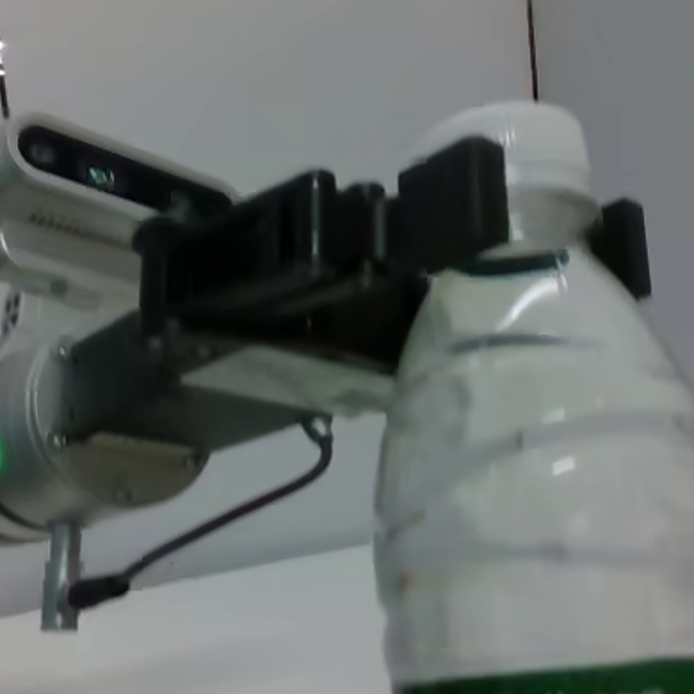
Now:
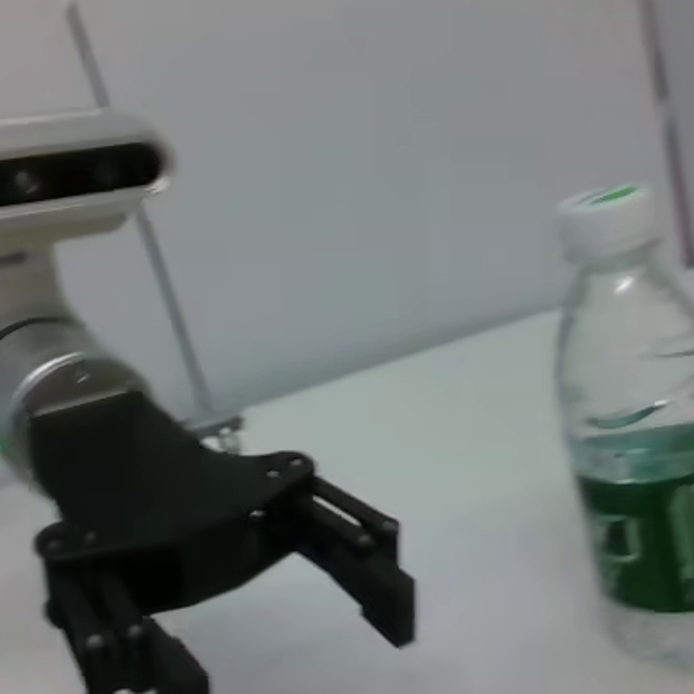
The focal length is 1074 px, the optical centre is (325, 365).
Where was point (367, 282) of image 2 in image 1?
[268, 471]
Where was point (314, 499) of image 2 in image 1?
moved
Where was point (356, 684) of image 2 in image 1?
out of view
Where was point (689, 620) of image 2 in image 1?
out of view
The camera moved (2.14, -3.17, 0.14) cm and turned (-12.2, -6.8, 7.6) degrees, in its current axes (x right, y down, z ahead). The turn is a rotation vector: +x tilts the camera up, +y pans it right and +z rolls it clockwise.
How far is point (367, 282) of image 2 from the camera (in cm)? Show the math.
In image 1: (268, 471)
Lens distortion: small
Without the rotation = (268, 471) rotated by (12.2, 6.8, -7.6) degrees = (395, 240)
Disparity in y = 240 - 282 = -42 px
Pixels from centre = 240 - 365 = -125 px
Depth = (focal length × move down - pixels from centre × move ahead) / disparity = (1074 × (-3.17) - (-125) × 0.14) / (-42) = (-3404.58 - (-17.5)) / (-42) = -3387.08 / (-42) = 80.6 cm
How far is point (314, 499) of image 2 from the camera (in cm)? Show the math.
In image 1: it moved, so can't triangulate
Depth by eye ≈ 32.0 cm
